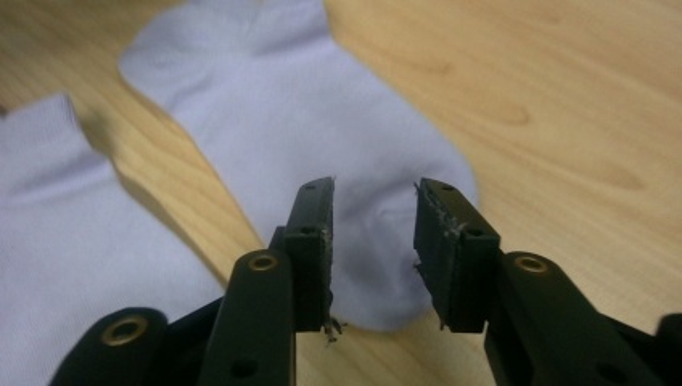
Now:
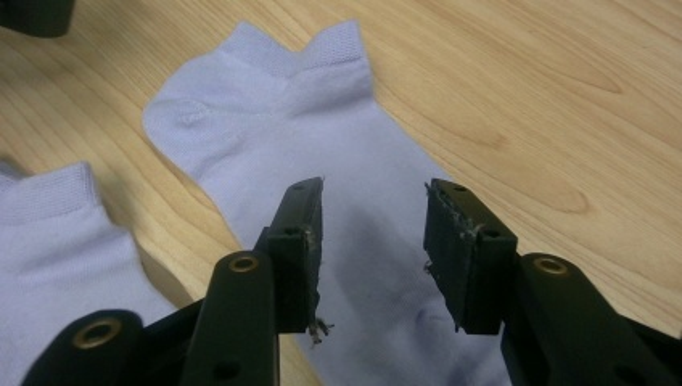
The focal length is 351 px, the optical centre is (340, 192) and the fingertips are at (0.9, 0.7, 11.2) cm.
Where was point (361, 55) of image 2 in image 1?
out of view
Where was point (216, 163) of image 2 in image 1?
[188, 96]
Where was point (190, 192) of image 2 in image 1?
[162, 122]
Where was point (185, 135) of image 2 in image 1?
[158, 73]
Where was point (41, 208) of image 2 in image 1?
[26, 136]
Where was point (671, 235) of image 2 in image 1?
[602, 137]
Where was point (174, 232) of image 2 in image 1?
[149, 157]
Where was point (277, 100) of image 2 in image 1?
[240, 40]
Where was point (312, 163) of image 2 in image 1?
[281, 97]
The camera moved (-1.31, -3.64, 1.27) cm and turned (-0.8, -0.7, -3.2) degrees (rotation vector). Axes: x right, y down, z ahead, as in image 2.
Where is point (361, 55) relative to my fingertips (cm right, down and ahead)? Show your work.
Match in image 1: out of view, so can't triangulate
Depth ≈ 14.2 cm
Right of the camera = (x - centre x) × depth / focal length = (361 - 340) × 14.2 / 351 = 0.8 cm
Down from the camera = (y - centre y) × depth / focal length = (55 - 192) × 14.2 / 351 = -5.5 cm
From the fingertips = (right, down, depth) - fingertips = (0.8, -5.5, 14.2) - (0.9, 0.7, 11.2) = (-0.1, -6.2, 3.0) cm
Would closing now pinch that exact spot? no
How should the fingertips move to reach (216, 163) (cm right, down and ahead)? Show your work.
Match in image 1: (188, 96)
Lens distortion: small
Without the rotation = (188, 96) rotated by (0.8, 0.7, 3.2) degrees = (198, 83)
Shift in y = 83 - 163 = -80 px
Pixels from centre = 83 - 192 = -109 px
Depth = (focal length × move down - pixels from centre × move ahead) / shift = (351 × (-3.64) - (-109) × 1.27) / (-80) = (-1277.64 - (-138.43)) / (-80) = -1139.21 / (-80) = 14.2 cm
Right of the camera = (x - centre x) × depth / focal length = (216 - 340) × 14.2 / 351 = -5.0 cm
Down from the camera = (y - centre y) × depth / focal length = (163 - 192) × 14.2 / 351 = -1.2 cm
From the fingertips = (right, down, depth) - fingertips = (-5.0, -1.2, 14.2) - (0.9, 0.7, 11.2) = (-5.9, -1.9, 3.0) cm
Would closing now pinch that exact spot? no
